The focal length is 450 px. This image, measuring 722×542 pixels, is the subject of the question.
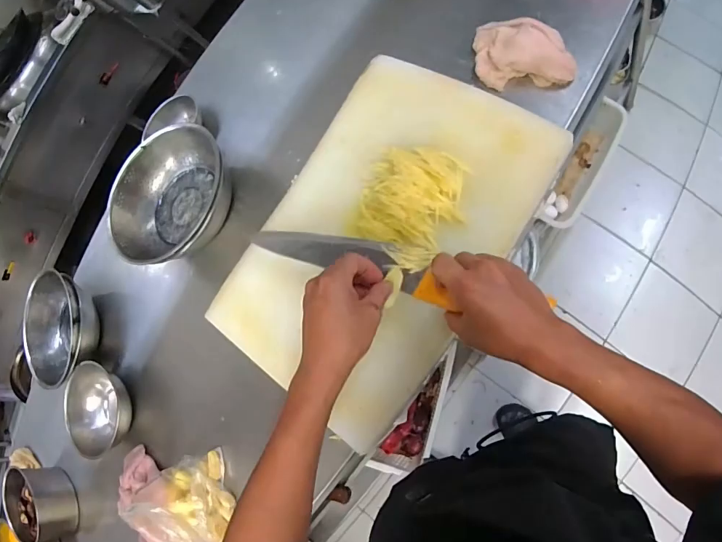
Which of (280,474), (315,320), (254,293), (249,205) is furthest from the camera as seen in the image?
(249,205)

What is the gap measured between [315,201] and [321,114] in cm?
17.0

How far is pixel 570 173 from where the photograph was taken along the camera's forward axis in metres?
1.146

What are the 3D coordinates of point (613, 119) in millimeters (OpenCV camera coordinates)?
(725, -458, 1079)

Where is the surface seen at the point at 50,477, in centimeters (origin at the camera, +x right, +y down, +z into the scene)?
(-66.4, 42.2, 70.9)

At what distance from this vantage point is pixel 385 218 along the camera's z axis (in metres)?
0.540

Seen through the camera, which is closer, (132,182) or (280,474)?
(280,474)

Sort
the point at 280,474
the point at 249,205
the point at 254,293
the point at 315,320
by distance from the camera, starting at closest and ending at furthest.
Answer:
1. the point at 280,474
2. the point at 315,320
3. the point at 254,293
4. the point at 249,205

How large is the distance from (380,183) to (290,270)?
16.2 centimetres

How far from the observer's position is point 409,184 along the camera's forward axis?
20.40 inches

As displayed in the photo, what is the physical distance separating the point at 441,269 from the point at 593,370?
161 millimetres

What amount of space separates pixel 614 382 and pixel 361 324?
0.232 meters

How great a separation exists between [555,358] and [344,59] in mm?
572

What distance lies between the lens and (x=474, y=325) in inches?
15.03

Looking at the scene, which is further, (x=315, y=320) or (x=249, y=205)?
(x=249, y=205)

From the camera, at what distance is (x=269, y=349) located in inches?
21.95

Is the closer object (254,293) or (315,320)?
(315,320)

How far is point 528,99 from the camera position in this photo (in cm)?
54.4

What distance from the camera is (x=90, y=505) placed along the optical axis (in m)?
0.672

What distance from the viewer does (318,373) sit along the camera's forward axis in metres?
0.384

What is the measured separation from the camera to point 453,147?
20.86 inches

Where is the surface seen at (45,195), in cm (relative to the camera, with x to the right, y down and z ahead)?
(-124.9, -35.9, 146.2)

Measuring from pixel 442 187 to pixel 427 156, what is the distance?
44 millimetres
